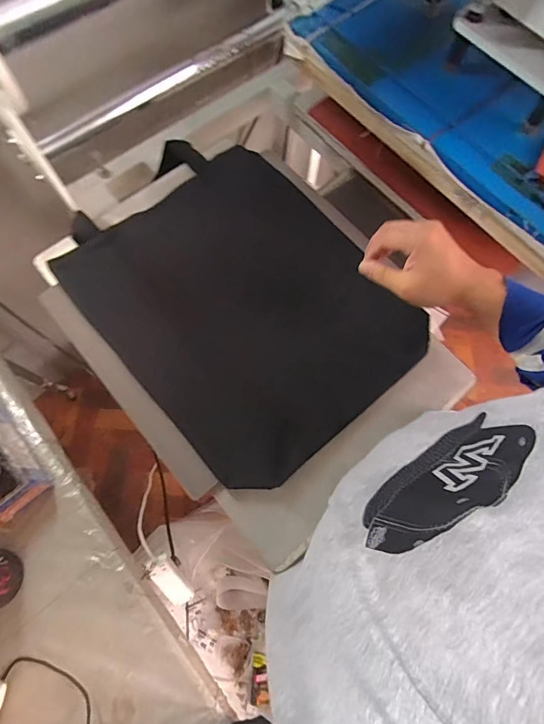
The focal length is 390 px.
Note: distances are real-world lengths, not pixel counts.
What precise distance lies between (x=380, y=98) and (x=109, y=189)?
1.796 ft

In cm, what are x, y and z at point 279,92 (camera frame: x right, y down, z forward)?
(1.8, -63.2, 91.1)

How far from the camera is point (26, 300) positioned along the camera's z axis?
1004 millimetres

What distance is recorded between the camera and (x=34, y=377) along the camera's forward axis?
116.9cm

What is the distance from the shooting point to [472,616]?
173mm

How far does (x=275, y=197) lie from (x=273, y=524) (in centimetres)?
51.8

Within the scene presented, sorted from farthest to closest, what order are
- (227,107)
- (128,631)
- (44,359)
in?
(44,359)
(227,107)
(128,631)

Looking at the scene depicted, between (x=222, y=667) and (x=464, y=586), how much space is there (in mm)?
936

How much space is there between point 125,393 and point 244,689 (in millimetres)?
788

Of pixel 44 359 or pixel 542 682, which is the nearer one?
pixel 542 682

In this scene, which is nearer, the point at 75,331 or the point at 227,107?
the point at 75,331

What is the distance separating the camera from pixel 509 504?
219mm

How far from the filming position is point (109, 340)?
0.559 meters

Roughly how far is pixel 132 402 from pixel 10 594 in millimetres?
323

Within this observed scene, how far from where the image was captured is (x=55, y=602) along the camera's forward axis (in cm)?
58.0

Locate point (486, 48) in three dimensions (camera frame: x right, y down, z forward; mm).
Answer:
(289, -423, 524)

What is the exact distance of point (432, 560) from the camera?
21.2cm

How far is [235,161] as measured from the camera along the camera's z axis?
0.662 metres

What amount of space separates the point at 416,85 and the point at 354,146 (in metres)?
0.141

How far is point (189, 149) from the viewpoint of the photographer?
2.324 feet

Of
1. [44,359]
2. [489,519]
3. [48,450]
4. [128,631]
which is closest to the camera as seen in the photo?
[489,519]

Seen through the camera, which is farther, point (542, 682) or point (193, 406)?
point (193, 406)

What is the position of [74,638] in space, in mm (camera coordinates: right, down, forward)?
(-287, 401, 564)
